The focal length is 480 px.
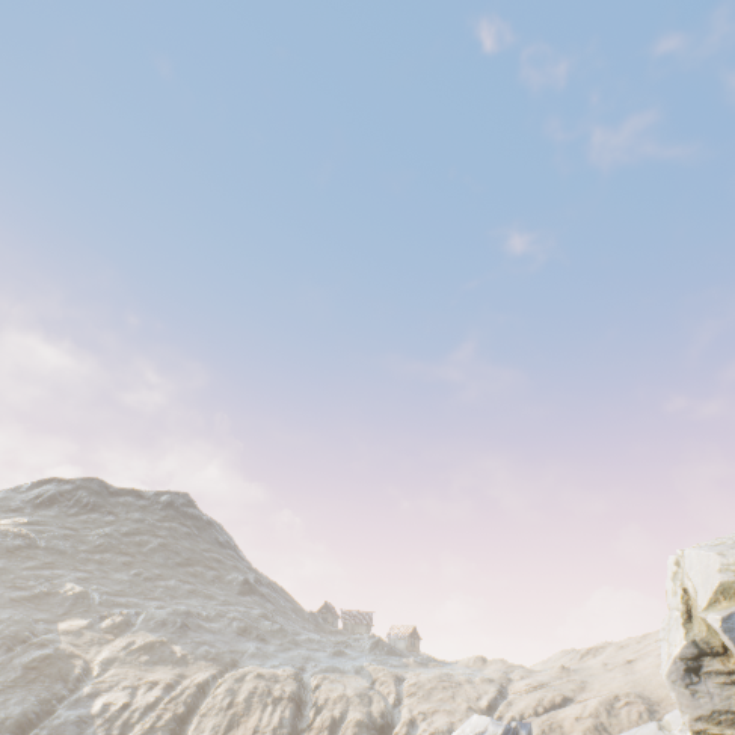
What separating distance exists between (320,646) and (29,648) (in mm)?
39560

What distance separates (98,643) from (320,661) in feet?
87.3

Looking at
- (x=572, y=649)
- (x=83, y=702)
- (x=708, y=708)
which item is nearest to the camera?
(x=708, y=708)

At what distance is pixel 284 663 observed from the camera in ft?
179

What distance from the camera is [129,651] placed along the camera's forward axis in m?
47.9

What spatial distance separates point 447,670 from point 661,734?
36.0 m

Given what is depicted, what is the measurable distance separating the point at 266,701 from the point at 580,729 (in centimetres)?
2587

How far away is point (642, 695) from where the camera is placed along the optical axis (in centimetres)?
4188

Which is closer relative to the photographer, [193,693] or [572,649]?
[193,693]

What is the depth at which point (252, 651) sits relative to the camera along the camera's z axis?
57237 millimetres

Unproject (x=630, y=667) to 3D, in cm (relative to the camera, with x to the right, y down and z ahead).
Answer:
(2767, 3255, 5257)

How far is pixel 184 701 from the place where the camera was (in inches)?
1566

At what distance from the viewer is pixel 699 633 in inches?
884

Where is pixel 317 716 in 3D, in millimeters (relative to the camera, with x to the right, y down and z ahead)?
(-4637, 30885, 40207)

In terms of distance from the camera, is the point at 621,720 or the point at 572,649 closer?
the point at 621,720

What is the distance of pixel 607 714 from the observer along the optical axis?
127ft

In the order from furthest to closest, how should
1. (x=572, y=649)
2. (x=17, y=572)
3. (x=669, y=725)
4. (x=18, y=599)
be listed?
(x=572, y=649)
(x=17, y=572)
(x=18, y=599)
(x=669, y=725)

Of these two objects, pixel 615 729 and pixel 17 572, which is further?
pixel 17 572

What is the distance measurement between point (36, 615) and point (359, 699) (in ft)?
128

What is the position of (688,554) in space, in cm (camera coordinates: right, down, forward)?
(1611, 972, 2566)

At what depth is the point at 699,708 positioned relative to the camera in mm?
21634

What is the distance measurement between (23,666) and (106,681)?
740cm

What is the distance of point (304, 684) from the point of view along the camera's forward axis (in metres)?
48.8
